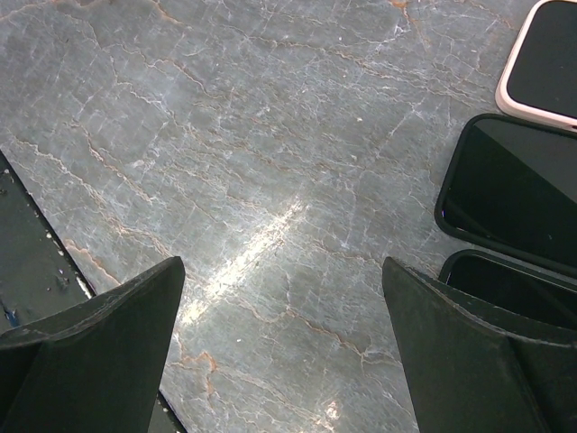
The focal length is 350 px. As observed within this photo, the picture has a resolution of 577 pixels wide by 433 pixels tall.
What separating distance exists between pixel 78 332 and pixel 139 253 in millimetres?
184

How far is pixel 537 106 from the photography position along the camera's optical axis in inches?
7.77

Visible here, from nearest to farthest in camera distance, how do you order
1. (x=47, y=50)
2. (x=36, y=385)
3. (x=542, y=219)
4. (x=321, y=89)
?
(x=36, y=385) → (x=542, y=219) → (x=321, y=89) → (x=47, y=50)

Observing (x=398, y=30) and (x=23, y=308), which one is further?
(x=23, y=308)

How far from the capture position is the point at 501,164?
0.648 feet

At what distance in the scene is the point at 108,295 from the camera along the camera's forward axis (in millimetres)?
102

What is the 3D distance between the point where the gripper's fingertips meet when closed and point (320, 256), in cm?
7.6

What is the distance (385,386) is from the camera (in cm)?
20.0

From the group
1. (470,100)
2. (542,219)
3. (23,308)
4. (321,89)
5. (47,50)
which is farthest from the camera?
(47,50)

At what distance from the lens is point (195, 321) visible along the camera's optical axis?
23.2 cm

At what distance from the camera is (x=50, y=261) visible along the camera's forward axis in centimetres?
26.5

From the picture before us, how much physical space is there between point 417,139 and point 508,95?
0.05 m

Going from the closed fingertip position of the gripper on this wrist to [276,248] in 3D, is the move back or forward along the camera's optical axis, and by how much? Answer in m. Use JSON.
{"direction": "forward", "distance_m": 0.080}

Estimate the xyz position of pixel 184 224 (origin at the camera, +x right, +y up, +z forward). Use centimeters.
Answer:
(-7.2, -0.5, 24.7)

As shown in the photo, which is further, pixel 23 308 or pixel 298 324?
pixel 23 308

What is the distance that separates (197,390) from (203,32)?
0.852 ft

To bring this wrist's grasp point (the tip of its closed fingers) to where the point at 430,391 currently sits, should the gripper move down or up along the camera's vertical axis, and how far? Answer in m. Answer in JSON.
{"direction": "down", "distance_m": 0.030}

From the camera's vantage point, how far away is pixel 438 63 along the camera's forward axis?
226 mm

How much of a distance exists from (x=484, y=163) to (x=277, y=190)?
0.411 ft

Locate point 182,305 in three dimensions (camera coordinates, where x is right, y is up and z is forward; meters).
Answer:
(-0.070, -0.059, 0.236)

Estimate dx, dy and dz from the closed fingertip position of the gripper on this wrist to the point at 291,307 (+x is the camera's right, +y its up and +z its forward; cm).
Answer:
(0.5, -3.5, 7.1)

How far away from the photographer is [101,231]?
26.1 centimetres

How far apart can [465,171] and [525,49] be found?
0.08 meters

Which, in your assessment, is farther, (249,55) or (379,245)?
(249,55)

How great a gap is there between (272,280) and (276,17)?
0.631ft

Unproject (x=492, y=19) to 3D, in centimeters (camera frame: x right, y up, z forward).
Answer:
(13.2, 12.7, 22.3)

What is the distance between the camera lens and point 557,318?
0.18m
